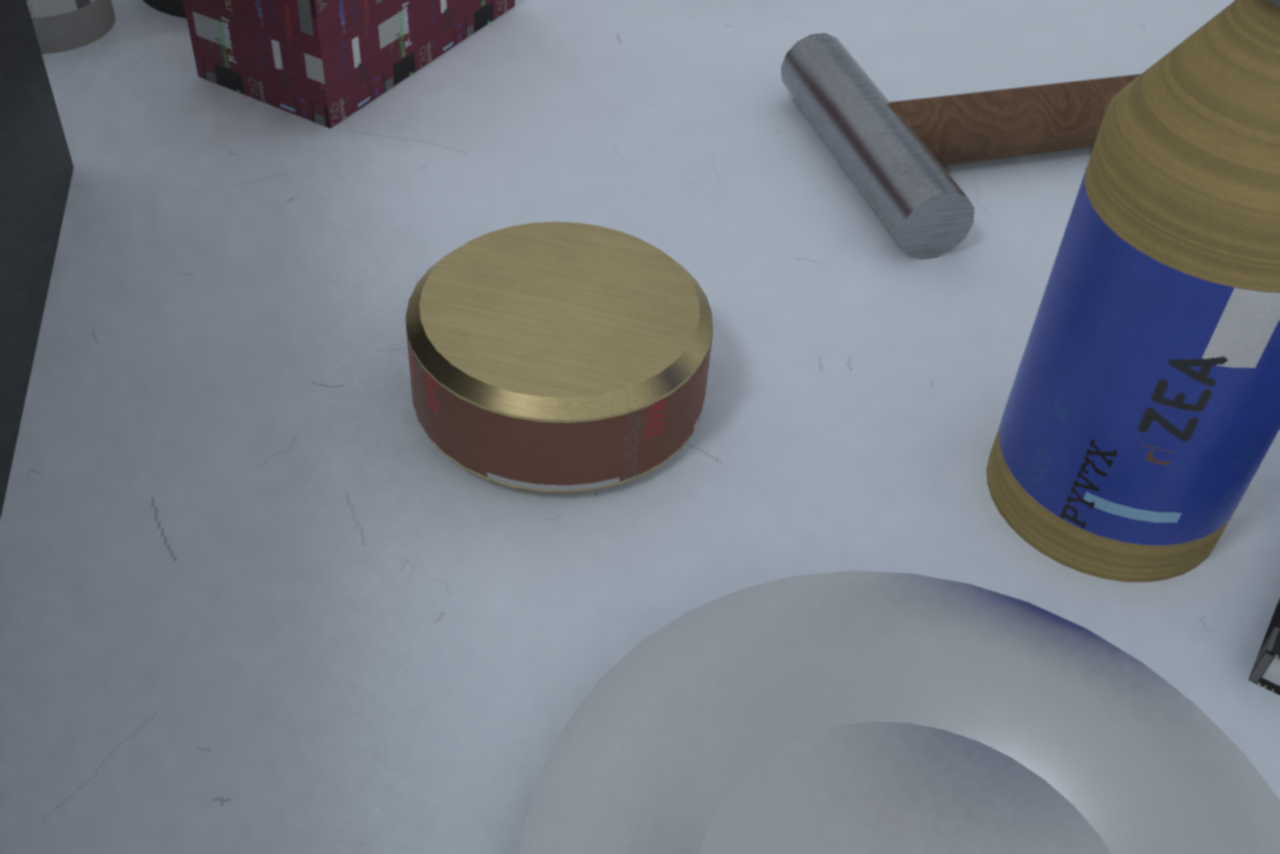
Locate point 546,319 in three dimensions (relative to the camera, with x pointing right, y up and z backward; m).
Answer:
(-0.025, 0.029, -0.357)

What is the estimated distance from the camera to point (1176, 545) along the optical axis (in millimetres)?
338

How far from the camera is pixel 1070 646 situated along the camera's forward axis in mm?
313

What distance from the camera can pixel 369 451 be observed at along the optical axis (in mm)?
366

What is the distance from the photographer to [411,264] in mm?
428

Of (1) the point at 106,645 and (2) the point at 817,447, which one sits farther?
(2) the point at 817,447

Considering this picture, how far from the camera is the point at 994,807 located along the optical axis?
0.29 m

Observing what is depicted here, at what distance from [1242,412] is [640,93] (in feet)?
0.93

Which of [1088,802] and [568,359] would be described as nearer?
[1088,802]

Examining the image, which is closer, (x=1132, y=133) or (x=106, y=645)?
(x=1132, y=133)

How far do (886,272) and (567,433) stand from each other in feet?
0.50

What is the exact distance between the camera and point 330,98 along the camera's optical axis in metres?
0.48

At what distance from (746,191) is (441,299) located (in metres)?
0.15

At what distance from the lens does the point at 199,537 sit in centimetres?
34.1

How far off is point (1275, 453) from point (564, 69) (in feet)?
0.98

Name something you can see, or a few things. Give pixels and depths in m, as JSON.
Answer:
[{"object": "hammer", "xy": [936, 127], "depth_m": 0.467}]

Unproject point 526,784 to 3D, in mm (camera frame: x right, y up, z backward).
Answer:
(-25, -80, -294)

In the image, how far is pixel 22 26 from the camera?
0.41 meters
